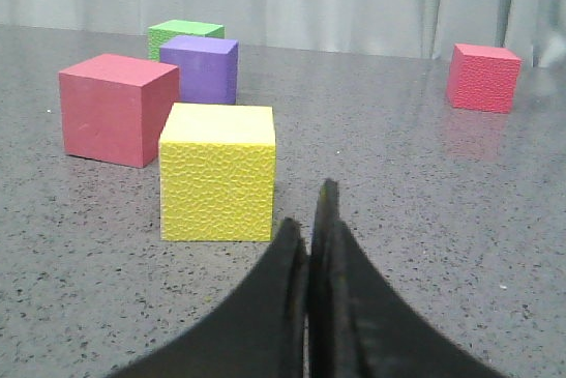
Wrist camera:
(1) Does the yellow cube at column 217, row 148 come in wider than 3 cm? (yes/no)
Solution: yes
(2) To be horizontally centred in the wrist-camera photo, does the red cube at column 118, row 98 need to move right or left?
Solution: right
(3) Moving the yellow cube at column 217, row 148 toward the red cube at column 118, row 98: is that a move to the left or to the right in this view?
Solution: left
